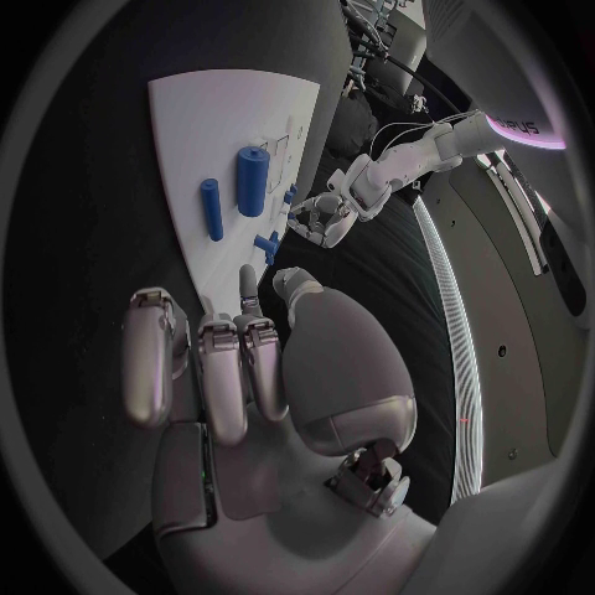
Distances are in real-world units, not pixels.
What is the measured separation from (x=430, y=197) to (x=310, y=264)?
2826mm

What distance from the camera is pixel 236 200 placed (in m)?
0.18

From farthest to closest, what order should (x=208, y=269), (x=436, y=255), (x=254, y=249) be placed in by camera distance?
(x=436, y=255) > (x=254, y=249) > (x=208, y=269)

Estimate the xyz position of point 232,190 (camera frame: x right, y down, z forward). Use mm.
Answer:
(-68, -95, 164)

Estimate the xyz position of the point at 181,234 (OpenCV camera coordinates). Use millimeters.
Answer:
(-91, -41, 115)

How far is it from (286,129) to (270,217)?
15.0 centimetres

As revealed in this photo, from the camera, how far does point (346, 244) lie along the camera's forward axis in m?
1.29

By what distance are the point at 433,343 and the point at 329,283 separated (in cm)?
102.2

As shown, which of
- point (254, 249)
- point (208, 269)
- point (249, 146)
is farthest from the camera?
point (254, 249)

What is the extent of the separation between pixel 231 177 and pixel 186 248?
0.08 m

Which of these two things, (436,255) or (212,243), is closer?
(212,243)

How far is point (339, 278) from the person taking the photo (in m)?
1.12

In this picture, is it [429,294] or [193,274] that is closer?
[193,274]

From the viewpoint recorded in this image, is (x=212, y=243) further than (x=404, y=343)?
No

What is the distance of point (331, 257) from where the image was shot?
1.18 metres

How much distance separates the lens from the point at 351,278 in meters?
1.15

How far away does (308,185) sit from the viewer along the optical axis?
0.67 meters

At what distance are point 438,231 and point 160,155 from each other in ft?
10.08

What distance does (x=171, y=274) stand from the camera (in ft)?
0.41

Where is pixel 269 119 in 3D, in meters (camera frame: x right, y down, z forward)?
(-0.030, -0.177, 0.162)

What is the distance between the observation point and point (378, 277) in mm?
1233

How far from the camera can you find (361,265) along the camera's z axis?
1230 mm

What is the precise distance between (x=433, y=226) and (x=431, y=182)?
0.82 m
